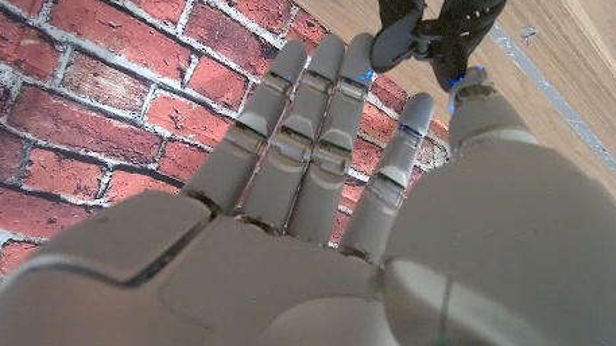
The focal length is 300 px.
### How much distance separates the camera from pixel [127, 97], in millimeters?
About 470 millimeters from the camera.

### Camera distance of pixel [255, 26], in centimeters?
About 51.4 centimeters.

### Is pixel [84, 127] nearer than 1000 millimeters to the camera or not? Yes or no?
Yes.

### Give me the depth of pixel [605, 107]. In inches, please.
Approximately 13.0 inches.

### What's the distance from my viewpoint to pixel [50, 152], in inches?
Roughly 17.9 inches.

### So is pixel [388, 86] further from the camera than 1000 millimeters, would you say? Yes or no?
No.

